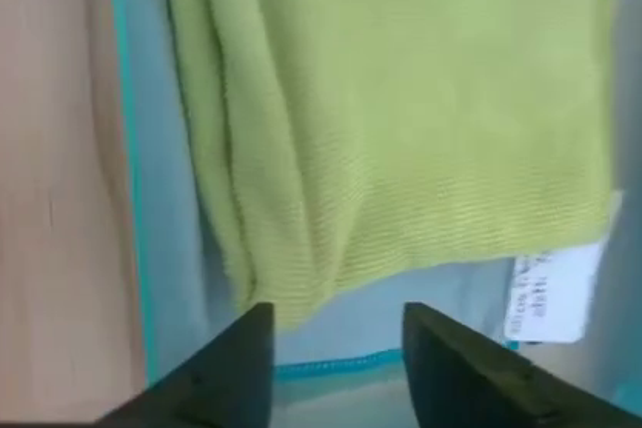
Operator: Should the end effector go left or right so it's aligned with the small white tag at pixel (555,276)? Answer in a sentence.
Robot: In the photo, the small white tag at pixel (555,276) is found to the right of the gripper.
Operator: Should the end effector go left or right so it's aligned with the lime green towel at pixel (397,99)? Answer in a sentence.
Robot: In the photo, the lime green towel at pixel (397,99) is found to the right of the gripper.
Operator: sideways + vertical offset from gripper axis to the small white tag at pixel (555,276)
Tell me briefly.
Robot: Go 10.9 centimetres right and 4.2 centimetres down.
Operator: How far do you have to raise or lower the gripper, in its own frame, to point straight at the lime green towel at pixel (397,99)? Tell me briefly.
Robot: It's 4.0 centimetres up in the gripper's frame.
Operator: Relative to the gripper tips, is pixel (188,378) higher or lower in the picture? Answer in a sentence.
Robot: Pixel (188,378) is lower in the picture.
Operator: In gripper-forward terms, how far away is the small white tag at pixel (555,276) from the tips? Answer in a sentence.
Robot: The remaining forward travel before the fingers are even with the small white tag at pixel (555,276) is 11.1 centimetres.
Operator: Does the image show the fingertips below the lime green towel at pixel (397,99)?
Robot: Yes.
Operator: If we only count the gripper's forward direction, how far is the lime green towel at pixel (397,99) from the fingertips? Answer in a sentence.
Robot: To be level with the lime green towel at pixel (397,99), the gripper must still advance 7.6 centimetres.
